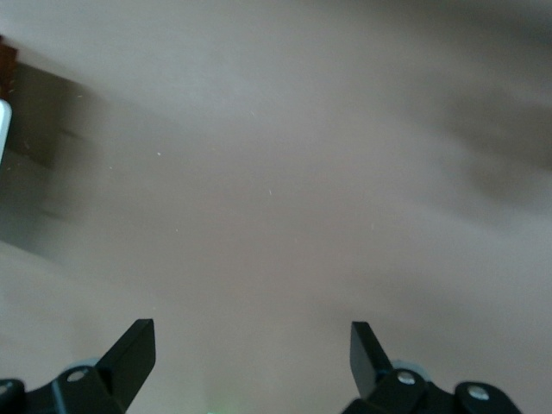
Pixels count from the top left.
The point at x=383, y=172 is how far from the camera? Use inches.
22.6
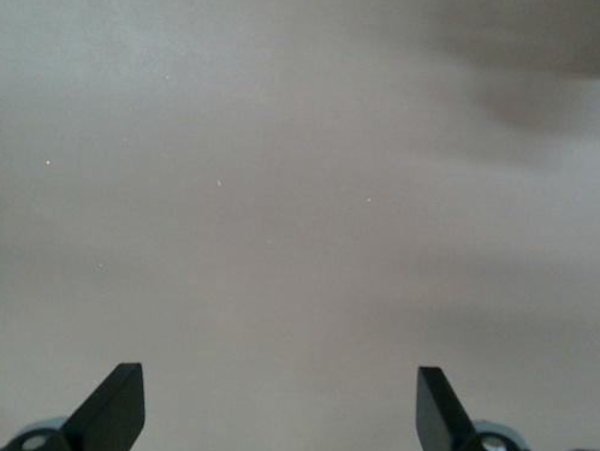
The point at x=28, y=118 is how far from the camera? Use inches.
23.3
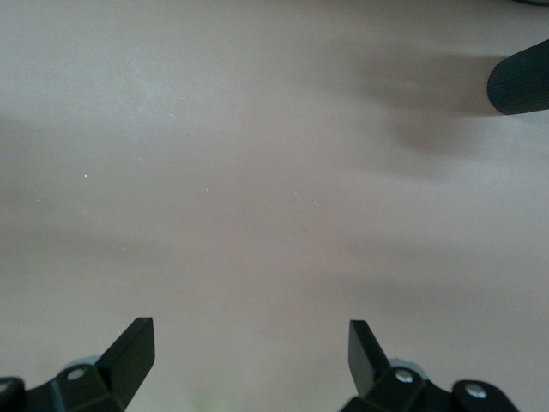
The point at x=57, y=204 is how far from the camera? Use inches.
23.7
